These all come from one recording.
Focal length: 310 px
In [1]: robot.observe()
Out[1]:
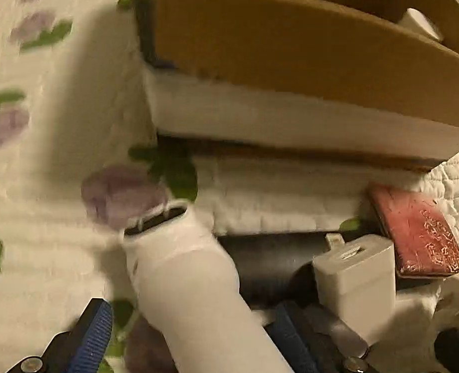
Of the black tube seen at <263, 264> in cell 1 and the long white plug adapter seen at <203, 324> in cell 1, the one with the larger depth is the black tube.
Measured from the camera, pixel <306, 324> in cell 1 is 9.3 cm away.
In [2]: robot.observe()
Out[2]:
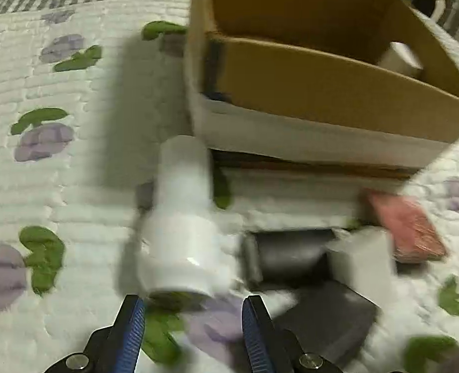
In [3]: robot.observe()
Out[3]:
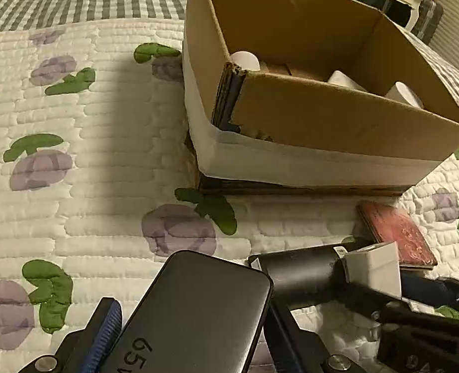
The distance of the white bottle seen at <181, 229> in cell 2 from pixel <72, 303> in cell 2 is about 7.4 cm.
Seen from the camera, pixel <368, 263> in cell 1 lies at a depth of 12.7 cm.
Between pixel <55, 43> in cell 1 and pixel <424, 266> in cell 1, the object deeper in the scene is pixel <55, 43> in cell 1.
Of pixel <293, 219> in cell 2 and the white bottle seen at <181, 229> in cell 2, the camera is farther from pixel <293, 219> in cell 2.
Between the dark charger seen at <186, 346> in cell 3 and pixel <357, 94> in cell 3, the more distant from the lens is pixel <357, 94> in cell 3.
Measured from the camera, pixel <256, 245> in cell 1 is 15.3 cm away.
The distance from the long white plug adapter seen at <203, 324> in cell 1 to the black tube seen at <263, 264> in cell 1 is 6.1 cm.
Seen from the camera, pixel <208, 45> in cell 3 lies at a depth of 16.5 cm.
